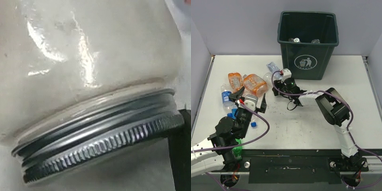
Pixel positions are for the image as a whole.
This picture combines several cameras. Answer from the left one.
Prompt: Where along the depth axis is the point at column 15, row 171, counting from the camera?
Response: The depth is 17.0 centimetres.

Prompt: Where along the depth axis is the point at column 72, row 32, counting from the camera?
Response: The depth is 11.1 centimetres.

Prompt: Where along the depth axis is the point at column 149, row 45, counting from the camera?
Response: The depth is 11.4 centimetres.

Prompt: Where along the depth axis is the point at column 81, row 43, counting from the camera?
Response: The depth is 11.0 centimetres.

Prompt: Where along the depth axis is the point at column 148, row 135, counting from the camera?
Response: The depth is 10.8 centimetres.

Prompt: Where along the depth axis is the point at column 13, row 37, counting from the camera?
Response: The depth is 11.2 centimetres.

